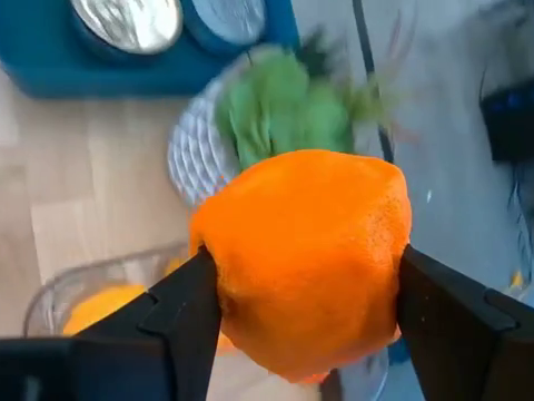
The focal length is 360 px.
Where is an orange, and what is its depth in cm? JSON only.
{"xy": [303, 227], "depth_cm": 9.0}
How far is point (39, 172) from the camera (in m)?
0.283
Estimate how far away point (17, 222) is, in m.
0.271
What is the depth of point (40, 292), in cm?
27.4
